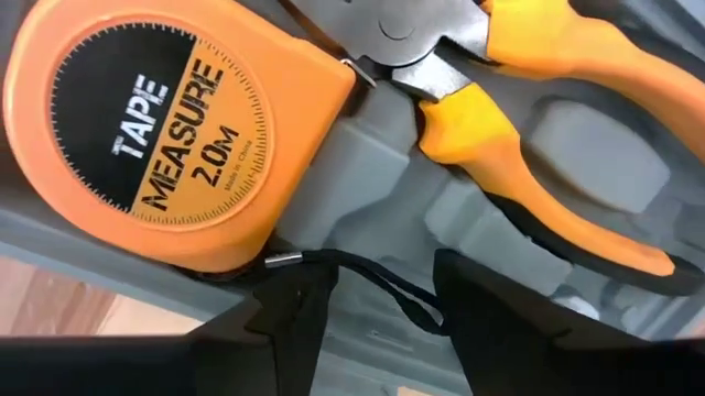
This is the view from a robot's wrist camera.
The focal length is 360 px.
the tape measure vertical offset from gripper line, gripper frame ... up 50 millimetres
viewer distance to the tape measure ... 67 millimetres
